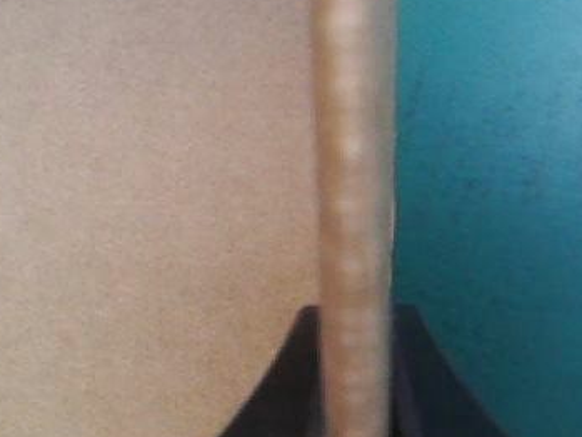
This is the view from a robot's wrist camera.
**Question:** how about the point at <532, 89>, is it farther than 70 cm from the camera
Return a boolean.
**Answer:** False

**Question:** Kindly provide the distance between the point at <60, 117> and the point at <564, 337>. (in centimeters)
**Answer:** The distance is about 21.0 cm.

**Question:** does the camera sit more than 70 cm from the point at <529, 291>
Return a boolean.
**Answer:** False

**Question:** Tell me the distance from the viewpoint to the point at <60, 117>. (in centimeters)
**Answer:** Looks like 18.8 cm.

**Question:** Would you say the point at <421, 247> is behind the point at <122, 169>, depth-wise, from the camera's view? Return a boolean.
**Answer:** True

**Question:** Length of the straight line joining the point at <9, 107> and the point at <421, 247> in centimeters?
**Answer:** Approximately 19.7 cm.

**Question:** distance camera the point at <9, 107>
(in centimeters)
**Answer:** Roughly 18.9 cm.

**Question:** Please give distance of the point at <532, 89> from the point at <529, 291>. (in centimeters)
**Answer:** Looks like 8.1 cm.

